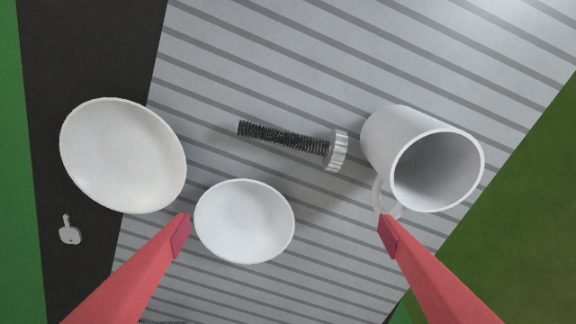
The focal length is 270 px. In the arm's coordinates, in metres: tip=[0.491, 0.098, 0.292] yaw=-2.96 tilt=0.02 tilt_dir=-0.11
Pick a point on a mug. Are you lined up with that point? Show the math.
Mug: pixel (424, 164)
Going straight down, the gripper lands at: (287, 122)
Offset right in the picture ≈ 0.152 m
Offset up in the picture ≈ -0.038 m
Picture right, in the arm's axes = (cos(yaw), sin(yaw)) = (cos(-2.96), sin(-2.96)) = (-0.984, -0.181)
Picture up, in the arm's axes = (-sin(yaw), cos(yaw)) = (0.181, -0.984)
Move = offset right · picture right + offset up · picture up = 0.152 · (-0.984, -0.181) + (-0.038) · (0.181, -0.984) = (-0.156, 0.010) m
Goal = tip + move = (0.491, 0.098) + (-0.156, 0.010) = (0.335, 0.108) m
Length of the move = √((-0.156)² + 0.010²) = 0.156 m
Lined up (within 0.02 m)? 0.156 ≥ 0.02, so no
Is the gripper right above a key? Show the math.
Key: pixel (69, 232)
Going straight down, the gripper lands at: (287, 122)
Offset right in the picture ≈ -0.301 m
Offset up in the picture ≈ -0.158 m
Picture right, in the arm's axes = (cos(yaw), sin(yaw)) = (cos(-2.96), sin(-2.96)) = (-0.984, -0.181)
Picture up, in the arm's axes = (-sin(yaw), cos(yaw)) = (0.181, -0.984)
Move = offset right · picture right + offset up · picture up = -0.301 · (-0.984, -0.181) + (-0.158) · (0.181, -0.984) = (0.268, 0.210) m
Goal = tip + move = (0.491, 0.098) + (0.268, 0.210) = (0.759, 0.308) m
Length of the move = √(0.268² + 0.210²) = 0.340 m
Lined up (within 0.02 m)? 0.340 ≥ 0.02, so no
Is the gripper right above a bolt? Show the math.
Bolt: pixel (301, 142)
Going straight down, the gripper lands at: (287, 122)
Offset right in the picture ≈ 0.016 m
Offset up in the picture ≈ -0.015 m
Picture right, in the arm's axes = (cos(yaw), sin(yaw)) = (cos(-2.96), sin(-2.96)) = (-0.984, -0.181)
Picture up, in the arm's axes = (-sin(yaw), cos(yaw)) = (0.181, -0.984)
Move = offset right · picture right + offset up · picture up = 0.016 · (-0.984, -0.181) + (-0.015) · (0.181, -0.984) = (-0.018, 0.012) m
Goal = tip + move = (0.491, 0.098) + (-0.018, 0.012) = (0.473, 0.110) m
Length of the move = √((-0.018)² + 0.012²) = 0.022 m
Lined up (within 0.02 m)? 0.022 ≥ 0.02, so no
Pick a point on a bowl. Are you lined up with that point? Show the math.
Bowl: pixel (244, 220)
Going straight down, the gripper lands at: (287, 122)
Offset right in the picture ≈ -0.057 m
Offset up in the picture ≈ -0.134 m
Picture right, in the arm's axes = (cos(yaw), sin(yaw)) = (cos(-2.96), sin(-2.96)) = (-0.984, -0.181)
Picture up, in the arm's axes = (-sin(yaw), cos(yaw)) = (0.181, -0.984)
Move = offset right · picture right + offset up · picture up = -0.057 · (-0.984, -0.181) + (-0.134) · (0.181, -0.984) = (0.032, 0.142) m
Goal = tip + move = (0.491, 0.098) + (0.032, 0.142) = (0.523, 0.240) m
Length of the move = √(0.032² + 0.142²) = 0.146 m
Lined up (within 0.02 m)? 0.146 ≥ 0.02, so no
